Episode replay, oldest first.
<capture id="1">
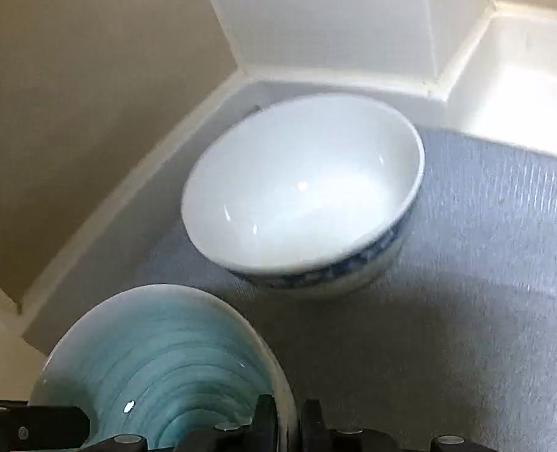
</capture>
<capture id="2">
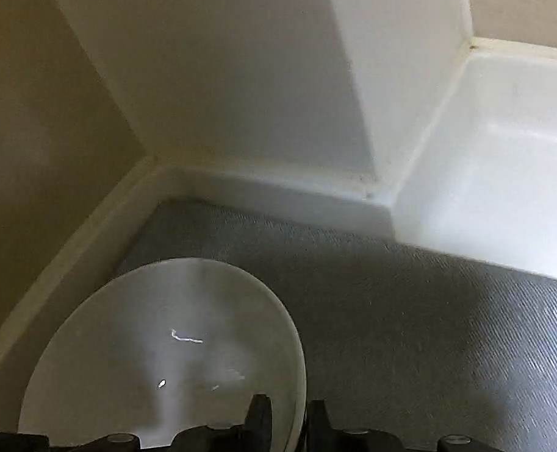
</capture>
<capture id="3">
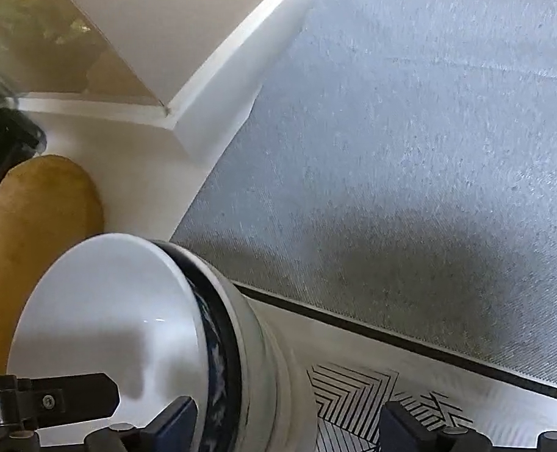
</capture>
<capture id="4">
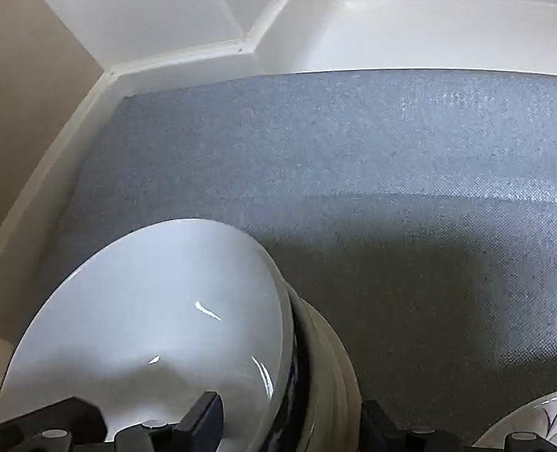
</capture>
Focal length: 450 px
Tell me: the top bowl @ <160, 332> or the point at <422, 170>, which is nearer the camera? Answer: top bowl @ <160, 332>
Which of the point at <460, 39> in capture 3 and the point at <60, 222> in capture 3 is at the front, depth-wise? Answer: point at <460, 39> in capture 3
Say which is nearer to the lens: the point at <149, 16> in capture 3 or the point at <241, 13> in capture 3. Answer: point at <149, 16> in capture 3
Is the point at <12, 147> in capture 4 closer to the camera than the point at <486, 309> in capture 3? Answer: No.
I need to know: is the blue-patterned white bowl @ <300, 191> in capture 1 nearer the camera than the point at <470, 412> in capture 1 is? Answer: No.
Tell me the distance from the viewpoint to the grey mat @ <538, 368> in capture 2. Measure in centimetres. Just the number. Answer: 16.0
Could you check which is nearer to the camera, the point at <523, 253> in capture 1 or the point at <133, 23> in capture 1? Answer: point at <523, 253> in capture 1
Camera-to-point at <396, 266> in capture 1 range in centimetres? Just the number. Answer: 22.7
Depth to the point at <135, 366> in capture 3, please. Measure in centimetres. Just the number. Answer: 17.4
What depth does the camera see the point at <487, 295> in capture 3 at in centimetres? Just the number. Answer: 23.7
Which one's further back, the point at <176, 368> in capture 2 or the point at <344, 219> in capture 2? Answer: point at <344, 219> in capture 2
